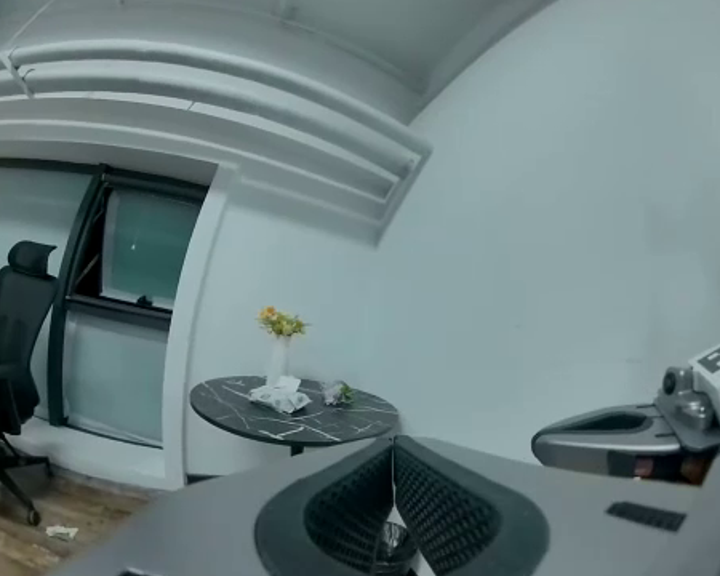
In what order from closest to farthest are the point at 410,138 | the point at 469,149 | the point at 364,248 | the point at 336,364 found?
1. the point at 469,149
2. the point at 410,138
3. the point at 336,364
4. the point at 364,248

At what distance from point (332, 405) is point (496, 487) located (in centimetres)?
93.0

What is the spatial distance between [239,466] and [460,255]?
1.506 meters

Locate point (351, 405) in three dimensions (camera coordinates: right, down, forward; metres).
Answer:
(-0.044, 0.471, 0.899)

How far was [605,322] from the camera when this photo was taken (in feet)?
1.138

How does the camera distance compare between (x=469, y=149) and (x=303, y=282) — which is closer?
(x=469, y=149)

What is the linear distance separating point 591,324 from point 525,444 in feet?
1.084

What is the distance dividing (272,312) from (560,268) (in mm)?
1071

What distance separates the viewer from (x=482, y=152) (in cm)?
86.0

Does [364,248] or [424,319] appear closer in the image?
[424,319]

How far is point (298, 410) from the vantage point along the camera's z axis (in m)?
0.759

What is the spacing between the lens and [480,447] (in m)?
0.537

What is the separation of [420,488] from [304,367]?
137.4 centimetres

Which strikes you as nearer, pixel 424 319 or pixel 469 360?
pixel 469 360

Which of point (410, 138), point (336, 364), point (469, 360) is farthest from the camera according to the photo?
point (336, 364)

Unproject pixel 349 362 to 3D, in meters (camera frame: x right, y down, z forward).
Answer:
(-0.071, 0.459, 1.450)

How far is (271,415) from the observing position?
671mm

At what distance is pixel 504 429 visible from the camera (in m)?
0.492

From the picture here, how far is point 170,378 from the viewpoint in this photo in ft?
3.371

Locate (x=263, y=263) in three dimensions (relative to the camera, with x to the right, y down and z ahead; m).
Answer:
(-0.544, -0.146, 1.348)

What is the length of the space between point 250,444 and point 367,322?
3.183 feet

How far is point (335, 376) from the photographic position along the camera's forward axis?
139.9cm

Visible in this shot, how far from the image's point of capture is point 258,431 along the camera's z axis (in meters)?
0.539
